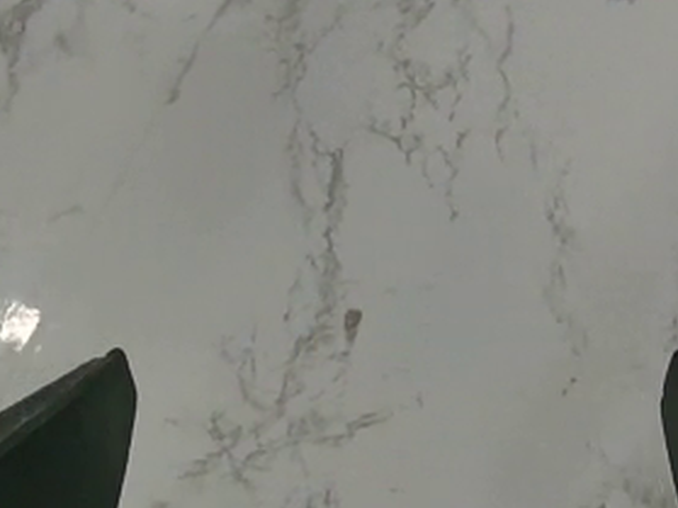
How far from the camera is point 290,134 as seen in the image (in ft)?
1.315

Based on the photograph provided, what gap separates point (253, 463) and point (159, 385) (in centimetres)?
4.9

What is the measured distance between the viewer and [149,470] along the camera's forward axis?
0.382m

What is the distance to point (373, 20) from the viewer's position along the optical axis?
408 millimetres

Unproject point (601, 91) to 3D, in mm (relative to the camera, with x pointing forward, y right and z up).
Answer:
(405, 114, 71)

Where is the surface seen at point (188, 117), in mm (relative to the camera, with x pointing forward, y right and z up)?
(401, -62, 57)

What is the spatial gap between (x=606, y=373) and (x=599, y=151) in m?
0.094

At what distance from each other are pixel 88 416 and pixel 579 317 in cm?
29.2

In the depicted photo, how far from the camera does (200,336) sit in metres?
0.389

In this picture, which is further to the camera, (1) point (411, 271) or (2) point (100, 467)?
(1) point (411, 271)

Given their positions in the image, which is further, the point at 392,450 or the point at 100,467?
the point at 392,450

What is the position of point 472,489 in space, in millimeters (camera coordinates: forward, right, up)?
(383, 54, -95)

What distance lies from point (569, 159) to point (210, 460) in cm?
19.4

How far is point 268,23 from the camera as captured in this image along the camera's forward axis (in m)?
0.408

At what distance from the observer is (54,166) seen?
398mm

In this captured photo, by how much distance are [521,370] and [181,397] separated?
13.8cm

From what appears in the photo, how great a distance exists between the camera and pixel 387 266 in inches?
15.52

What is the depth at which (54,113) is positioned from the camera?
401 millimetres

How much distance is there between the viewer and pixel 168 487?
1.251 feet

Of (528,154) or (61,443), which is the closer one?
(61,443)

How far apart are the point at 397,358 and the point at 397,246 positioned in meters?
0.046
